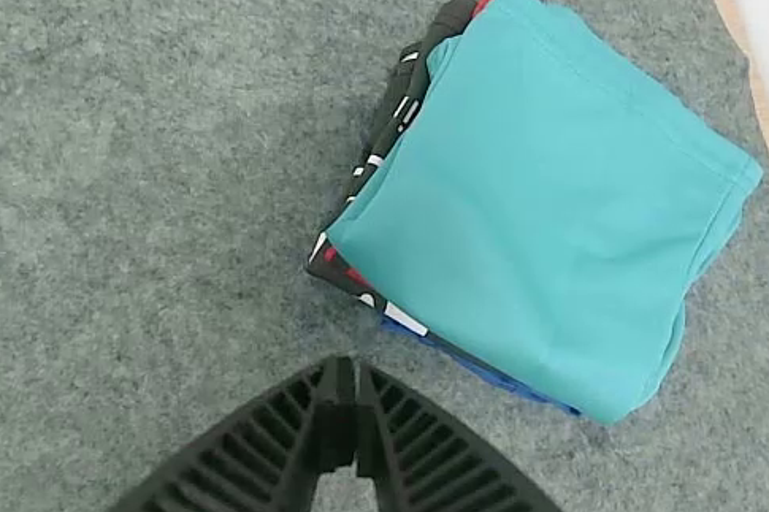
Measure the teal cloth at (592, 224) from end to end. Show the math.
Real size ≈ 13.8 cm
Opposite edges: (415, 120), (691, 282)
Size in pixels = √((691 - 415)² + (282 - 120)²) = 320 px
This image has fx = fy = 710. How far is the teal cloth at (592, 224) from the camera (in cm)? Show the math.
Distance = focal length · real size / size in pixels = 710 · 13.8 / 320 = 30.6 cm
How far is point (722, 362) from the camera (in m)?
0.42
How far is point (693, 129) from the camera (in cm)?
34.0
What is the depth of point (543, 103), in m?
0.32
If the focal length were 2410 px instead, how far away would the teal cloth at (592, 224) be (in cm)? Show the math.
Distance = focal length · real size / size in pixels = 2410 · 13.8 / 320 = 103.9 cm
